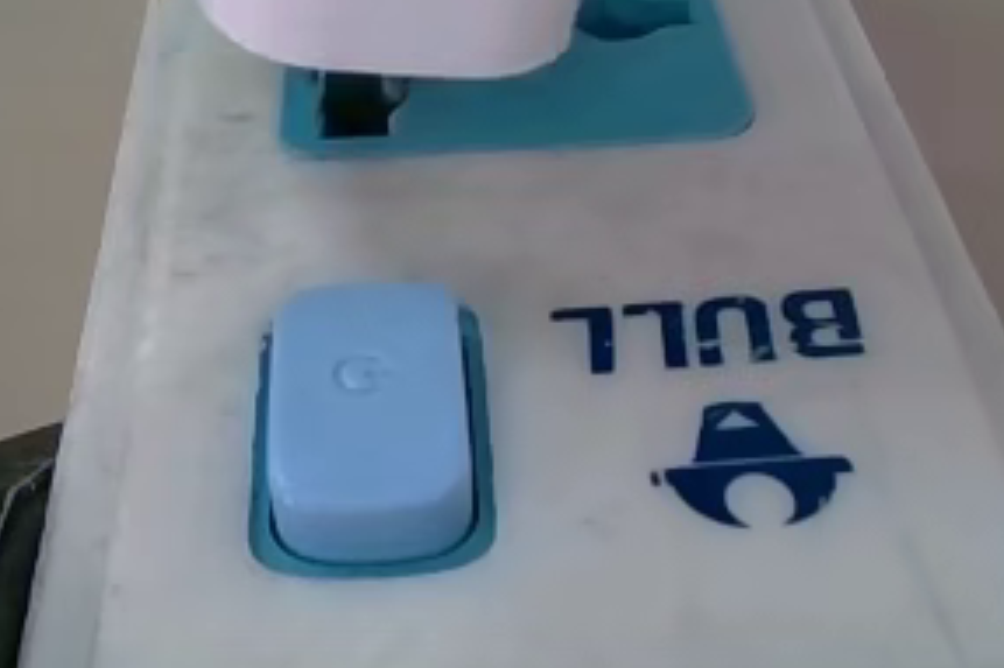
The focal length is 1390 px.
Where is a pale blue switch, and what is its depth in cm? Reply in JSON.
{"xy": [372, 463], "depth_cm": 7.0}
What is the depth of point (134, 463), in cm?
7.5
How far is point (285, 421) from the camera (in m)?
0.072
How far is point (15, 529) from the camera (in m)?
0.075
